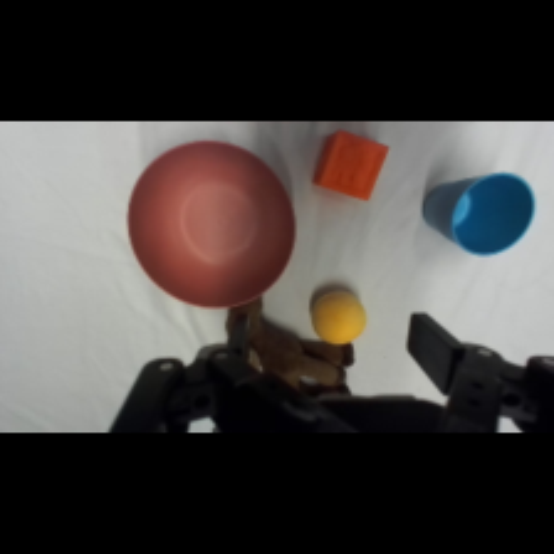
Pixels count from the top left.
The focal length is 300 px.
Question: in this photo, which way does the upright blue cup seen at (481,213) have to slide to end up at the pink bowl seen at (211,223): right or left?
Answer: left

Question: Would a 400 mm gap between the fingers be too small for the pink bowl seen at (211,223)?
Answer: No

